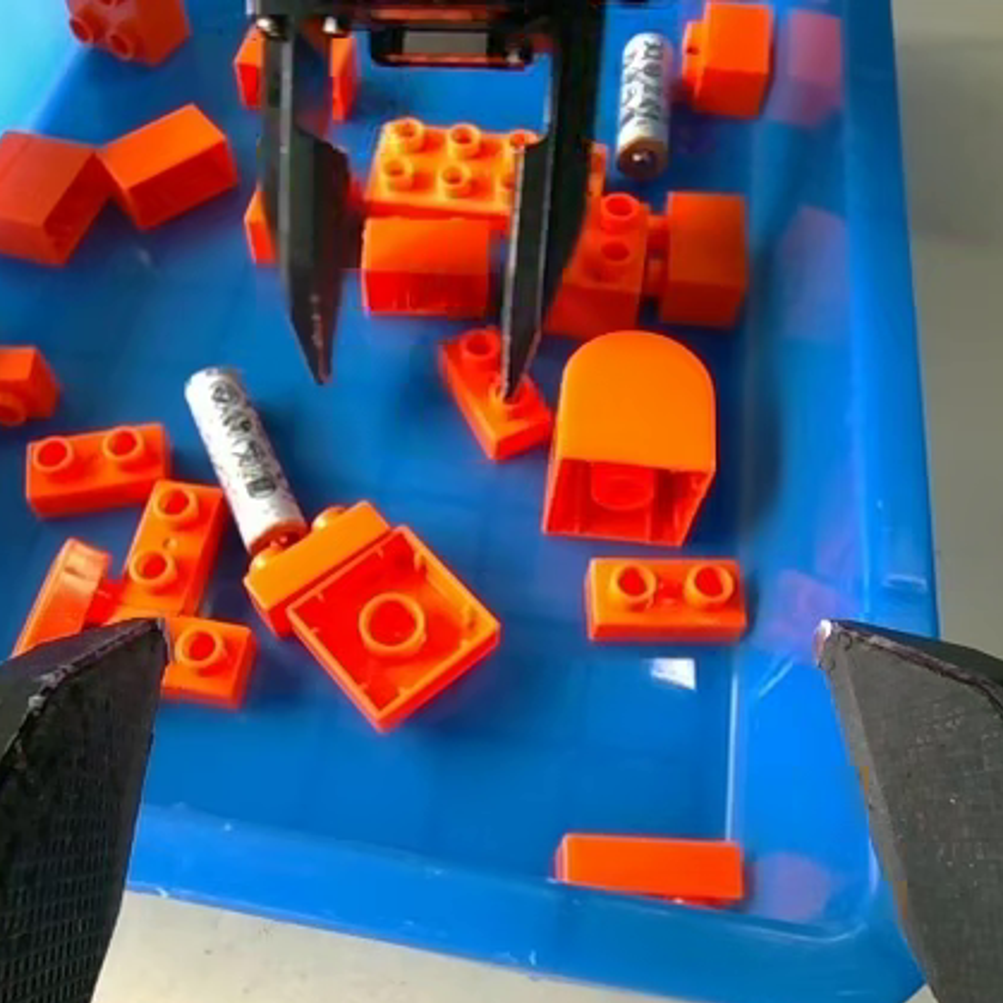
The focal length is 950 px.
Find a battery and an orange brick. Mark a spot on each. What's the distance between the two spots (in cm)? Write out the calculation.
Battery: pixel (269, 515), depth ≈ 18.8 cm
Orange brick: pixel (640, 599), depth ≈ 17.9 cm
Offset in the image plane ≈ 7.3 cm
Depth offset = 18.8 - 17.9 = 0.9 cm
Distance = sqrt(offset in the image plane^2 + depth offset^2) = sqrt(7.3^2 + 0.9^2) = 7.4 cm
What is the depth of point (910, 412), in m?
0.15
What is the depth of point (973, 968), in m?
0.07
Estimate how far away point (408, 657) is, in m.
0.18
